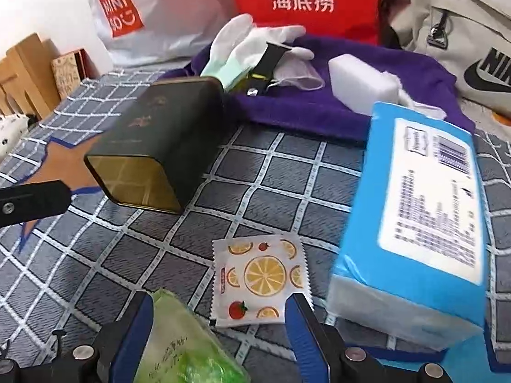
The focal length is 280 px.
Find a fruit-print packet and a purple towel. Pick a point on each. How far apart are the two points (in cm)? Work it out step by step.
Fruit-print packet: at (260, 270), depth ≈ 17.7 cm
Purple towel: at (285, 107), depth ≈ 23.3 cm
Gap in the image plane ≈ 13.9 cm
Depth gap = 23.3 - 17.7 = 5.6 cm
Straight-line distance = √(gap in the image plane² + depth gap²) = √(13.9² + 5.6²) = 15.0 cm
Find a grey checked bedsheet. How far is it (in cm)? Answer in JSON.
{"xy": [81, 265], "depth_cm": 20.9}
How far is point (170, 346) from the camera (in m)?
0.141
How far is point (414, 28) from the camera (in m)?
0.254
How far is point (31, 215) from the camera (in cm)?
11.3
